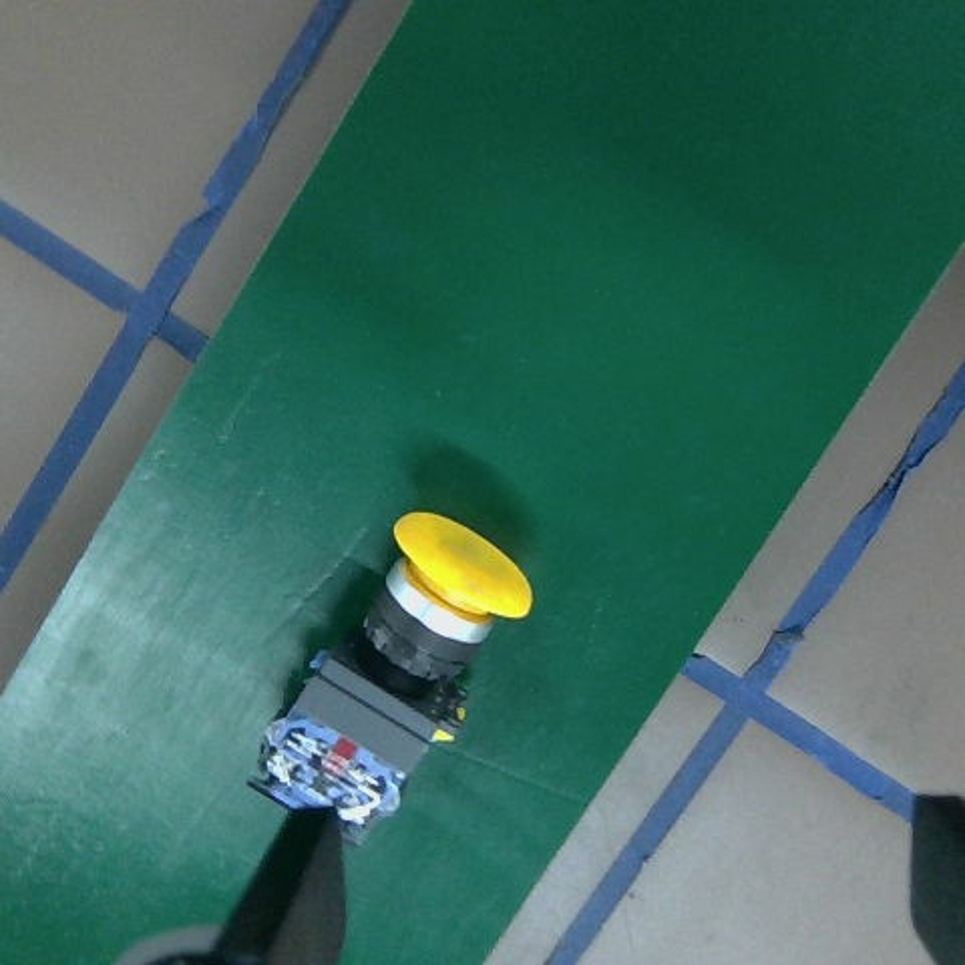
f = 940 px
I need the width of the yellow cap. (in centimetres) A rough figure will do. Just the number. 2
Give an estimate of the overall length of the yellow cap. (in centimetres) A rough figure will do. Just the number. 4
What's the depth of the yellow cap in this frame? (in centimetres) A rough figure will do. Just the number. 23
